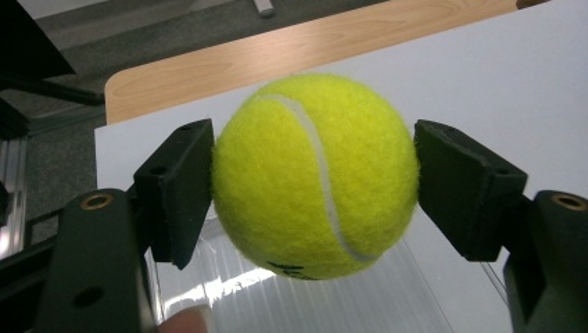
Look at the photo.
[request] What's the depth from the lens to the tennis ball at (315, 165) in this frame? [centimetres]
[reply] Roughly 6.4 centimetres from the viewpoint.
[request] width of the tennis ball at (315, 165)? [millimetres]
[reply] I'd put it at 54 millimetres.
